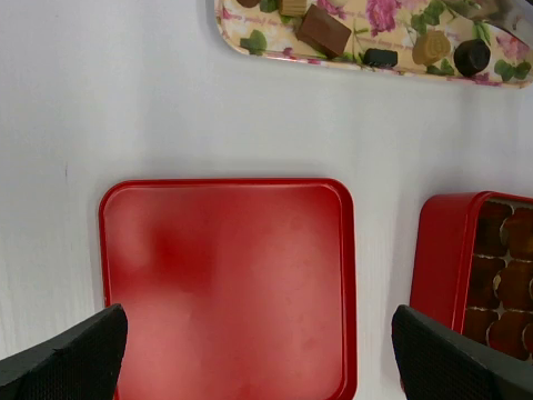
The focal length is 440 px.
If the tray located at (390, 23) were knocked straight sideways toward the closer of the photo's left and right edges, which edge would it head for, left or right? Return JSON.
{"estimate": "right"}
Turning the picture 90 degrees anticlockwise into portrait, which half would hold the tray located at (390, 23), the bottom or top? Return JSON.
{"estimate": "top"}
